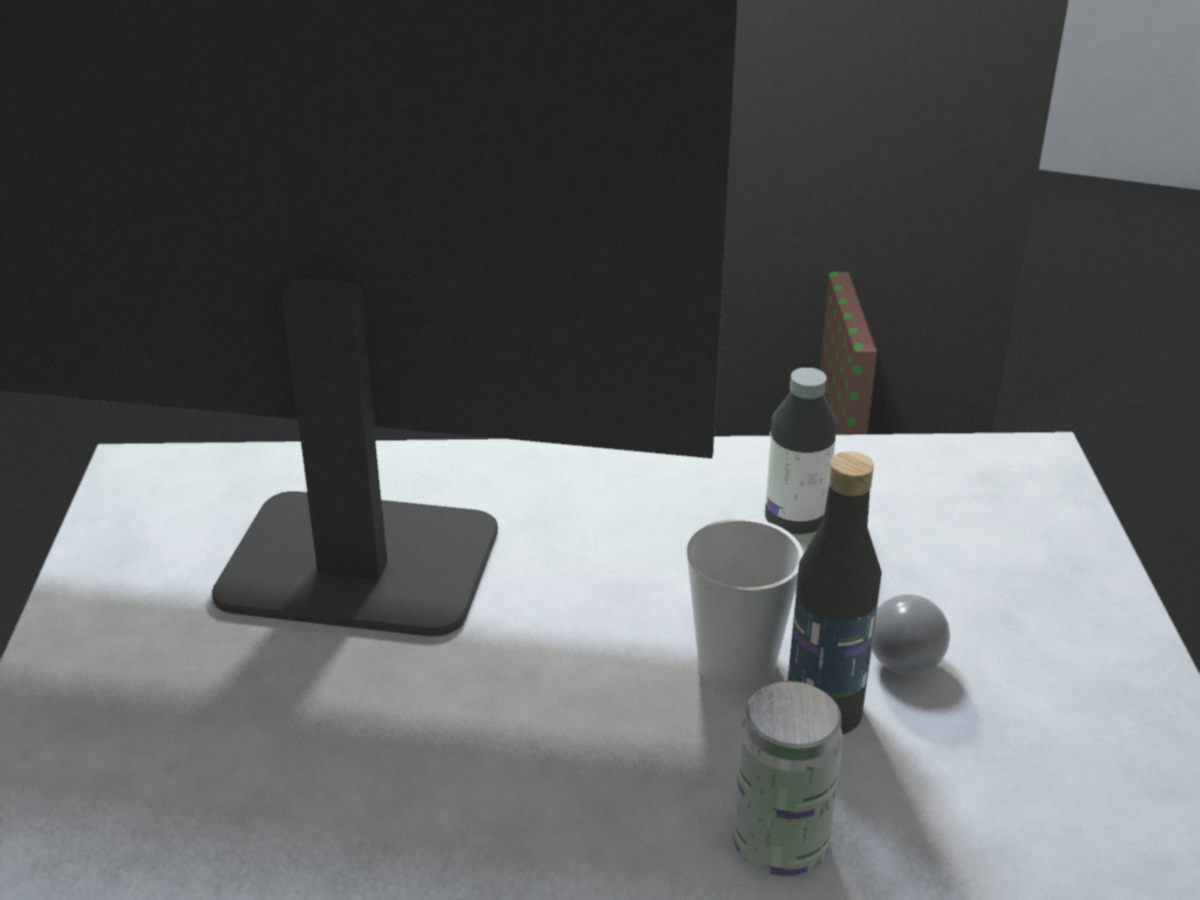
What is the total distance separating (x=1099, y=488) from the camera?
1.41m

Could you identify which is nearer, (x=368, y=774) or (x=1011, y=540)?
(x=368, y=774)

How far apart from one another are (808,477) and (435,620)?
13.70 inches

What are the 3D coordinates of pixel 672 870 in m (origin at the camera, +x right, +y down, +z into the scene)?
(0.050, 0.289, 1.034)

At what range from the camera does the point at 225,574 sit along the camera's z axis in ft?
4.22

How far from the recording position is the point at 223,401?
4.058 feet

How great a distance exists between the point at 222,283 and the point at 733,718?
0.52 m

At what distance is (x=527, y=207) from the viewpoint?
1.09 m

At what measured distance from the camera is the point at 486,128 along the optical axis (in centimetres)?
106.5

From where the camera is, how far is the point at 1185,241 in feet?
11.94

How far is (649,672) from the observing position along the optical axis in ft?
3.94

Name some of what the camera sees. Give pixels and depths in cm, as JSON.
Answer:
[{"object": "cup", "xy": [741, 614], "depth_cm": 112.5}, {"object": "bottle", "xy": [800, 455], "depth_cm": 130.5}]

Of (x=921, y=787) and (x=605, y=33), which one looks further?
(x=921, y=787)

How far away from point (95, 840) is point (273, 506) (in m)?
0.39

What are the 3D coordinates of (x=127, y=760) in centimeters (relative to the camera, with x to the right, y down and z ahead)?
(-35.1, 23.1, 111.9)

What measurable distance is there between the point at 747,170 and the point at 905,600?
1496 millimetres

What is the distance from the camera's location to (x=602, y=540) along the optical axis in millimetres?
1344

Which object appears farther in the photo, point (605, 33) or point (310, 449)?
point (310, 449)
